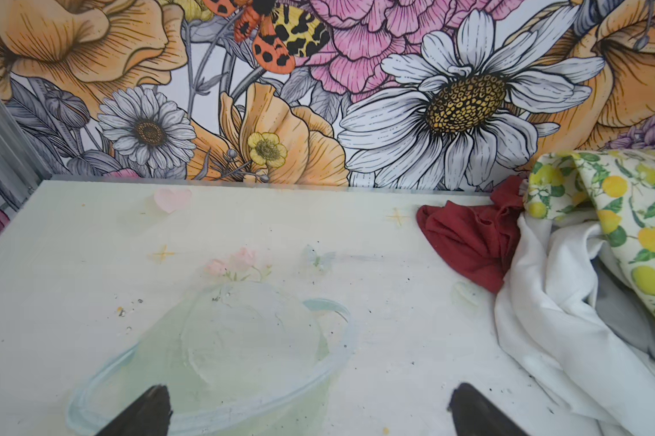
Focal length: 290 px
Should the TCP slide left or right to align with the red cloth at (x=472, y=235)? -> Right
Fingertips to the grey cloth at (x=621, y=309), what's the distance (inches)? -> Around 14 in
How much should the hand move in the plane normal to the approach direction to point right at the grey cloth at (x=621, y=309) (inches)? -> Right 12 in / down 4 in
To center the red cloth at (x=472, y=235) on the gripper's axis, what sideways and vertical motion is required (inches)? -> Right 9 in / down 3 in
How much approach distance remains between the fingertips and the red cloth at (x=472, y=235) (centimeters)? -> Around 28 cm
